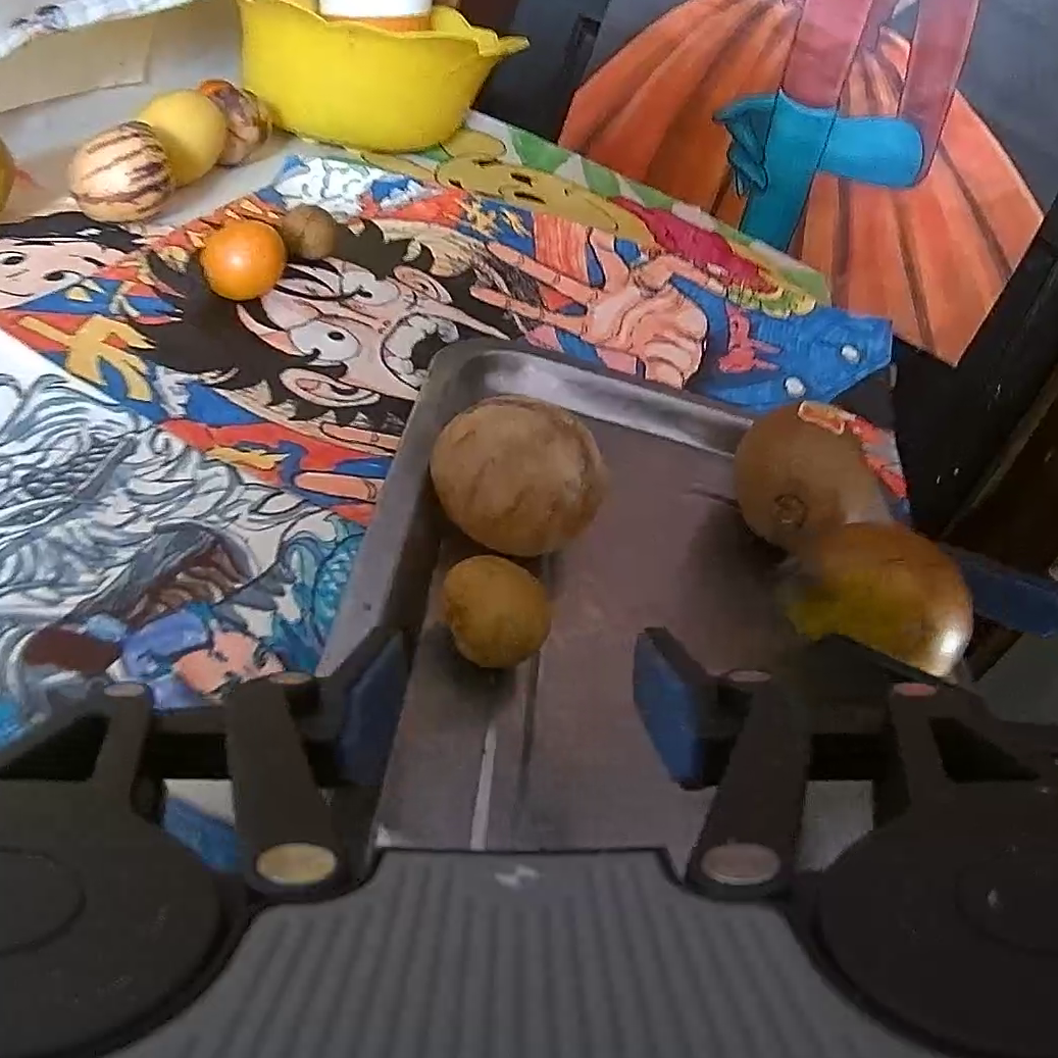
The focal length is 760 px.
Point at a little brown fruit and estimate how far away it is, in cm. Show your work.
Location: (498, 608)
Edges: (496, 555), (496, 669)
Size in the image = 669 - 555 = 114 px
True size ~ 3.0 cm
Depth = focal length * true size / size in the image = 760 * 3.0 / 114 = 20.0 cm
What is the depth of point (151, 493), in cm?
20.0
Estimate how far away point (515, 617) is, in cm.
18.6
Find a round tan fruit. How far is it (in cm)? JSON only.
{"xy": [518, 473], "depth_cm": 21.3}
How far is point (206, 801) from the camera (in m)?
0.132
